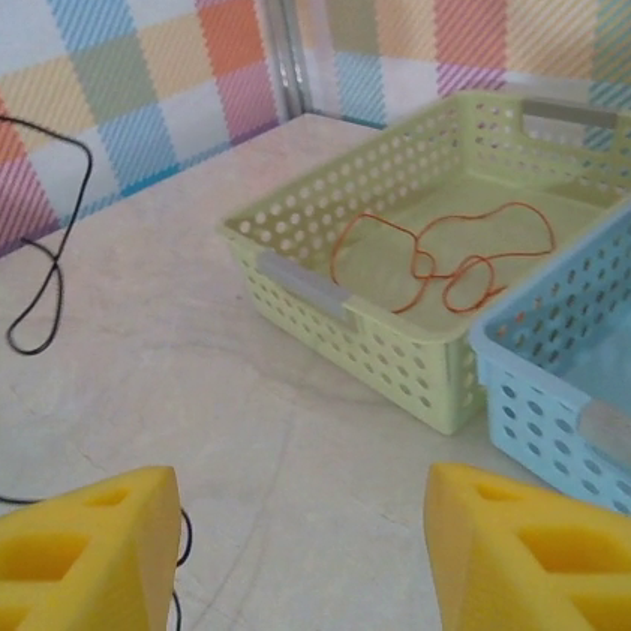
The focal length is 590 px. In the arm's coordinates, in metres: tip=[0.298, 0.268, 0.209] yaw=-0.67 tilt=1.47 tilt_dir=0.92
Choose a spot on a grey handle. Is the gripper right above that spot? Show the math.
Grey handle: pixel (316, 290)
Where the gripper would land: below the image
Offset right in the image ≈ -0.007 m
Offset up in the image ≈ 0.214 m
Image right, in the arm's axes = (cos(yaw), sin(yaw)) = (cos(-0.67), sin(-0.67)) = (0.784, -0.621)
Image up, in the arm's axes = (-sin(yaw), cos(yaw)) = (0.621, 0.784)
Move = offset right × image right + offset up × image up = -0.007 × (0.784, -0.621) + 0.214 × (0.621, 0.784) = (0.127, 0.172) m
New position = tip + move = (0.298, 0.268) + (0.127, 0.172) = (0.425, 0.440) m
Distance to move = √(0.127² + 0.172²) = 0.214 m
Lined up (within 0.02 m)? 0.214 ≥ 0.02, so no
